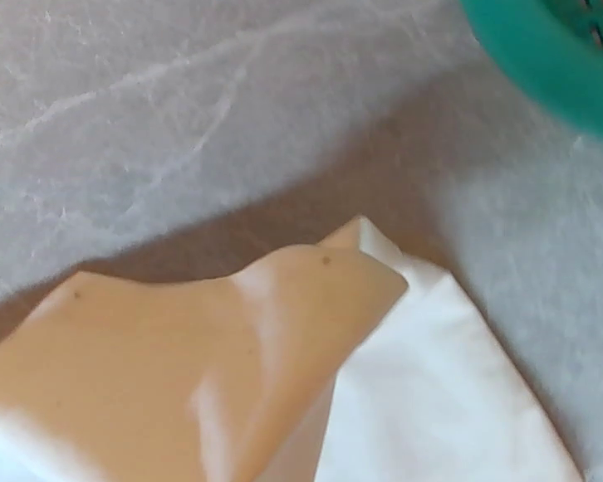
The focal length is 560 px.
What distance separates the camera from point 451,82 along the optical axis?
18.6cm

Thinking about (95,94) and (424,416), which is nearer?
(424,416)

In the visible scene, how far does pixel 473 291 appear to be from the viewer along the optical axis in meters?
0.183

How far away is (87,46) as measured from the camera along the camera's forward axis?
0.242m

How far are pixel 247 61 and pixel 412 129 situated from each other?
2.80 inches

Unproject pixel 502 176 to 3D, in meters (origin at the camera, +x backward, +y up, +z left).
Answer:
(-0.180, 0.021, -0.069)

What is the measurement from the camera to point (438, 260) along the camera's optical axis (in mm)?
188

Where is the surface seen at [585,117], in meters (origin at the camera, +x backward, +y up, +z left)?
(-0.079, 0.019, -0.046)

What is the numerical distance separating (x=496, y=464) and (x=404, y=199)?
0.327ft

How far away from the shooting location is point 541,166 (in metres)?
0.175

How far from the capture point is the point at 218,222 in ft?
0.711

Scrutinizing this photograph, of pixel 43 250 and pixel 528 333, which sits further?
pixel 43 250

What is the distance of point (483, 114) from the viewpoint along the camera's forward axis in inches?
7.16

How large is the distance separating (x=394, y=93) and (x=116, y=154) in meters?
0.123

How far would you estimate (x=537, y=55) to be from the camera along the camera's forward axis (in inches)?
3.18

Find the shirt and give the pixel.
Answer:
(149,369)

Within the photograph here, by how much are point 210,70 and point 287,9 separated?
0.041m
